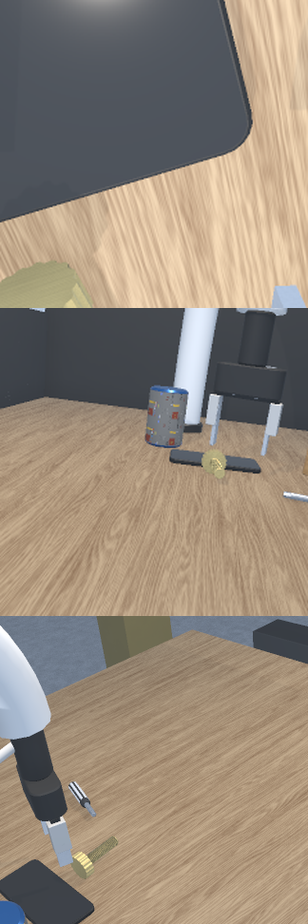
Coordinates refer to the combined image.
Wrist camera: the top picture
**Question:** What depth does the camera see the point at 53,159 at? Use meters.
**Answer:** 0.148

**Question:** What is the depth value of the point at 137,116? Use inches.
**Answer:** 5.6

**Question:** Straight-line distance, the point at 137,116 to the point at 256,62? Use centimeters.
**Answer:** 3.8

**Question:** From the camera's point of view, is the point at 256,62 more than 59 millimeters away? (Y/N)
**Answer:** Y

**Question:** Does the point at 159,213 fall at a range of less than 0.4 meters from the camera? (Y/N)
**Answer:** Y

